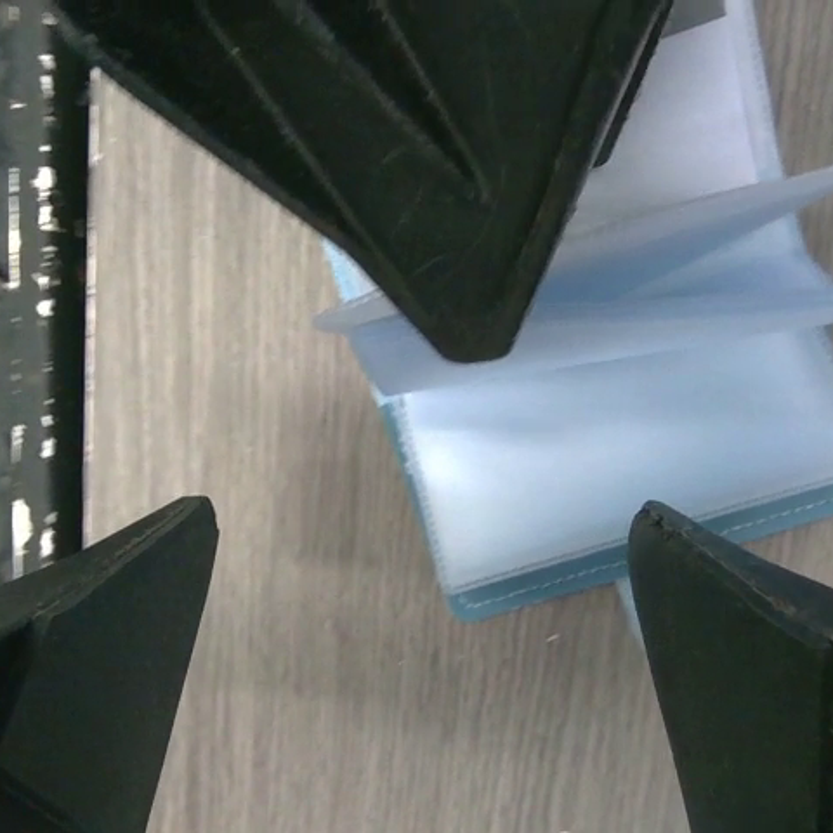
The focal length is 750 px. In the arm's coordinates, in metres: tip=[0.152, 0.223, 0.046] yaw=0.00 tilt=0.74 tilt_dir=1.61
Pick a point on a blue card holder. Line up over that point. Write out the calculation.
Blue card holder: at (667, 394)
Going straight down, the gripper lands at: (420, 487)
Gap right in the image: about 0.055 m
Gap up in the image: about 0.023 m
Image right, in the arm's axes = (cos(yaw), sin(yaw)) = (cos(0.00), sin(0.00)) = (1.000, 0.000)
Image up, in the arm's axes = (-sin(yaw), cos(yaw)) = (0.000, 1.000)
Move = gap right * image right + gap up * image up = 0.055 * (1.000, 0.000) + 0.023 * (0.000, 1.000) = (0.055, 0.023) m
Target = tip + move = (0.152, 0.223) + (0.055, 0.023) = (0.207, 0.246) m
Distance to move = sqrt(0.055^2 + 0.023^2) = 0.060 m
Already lined up (within 0.02 m)? 0.060 >= 0.02, so no
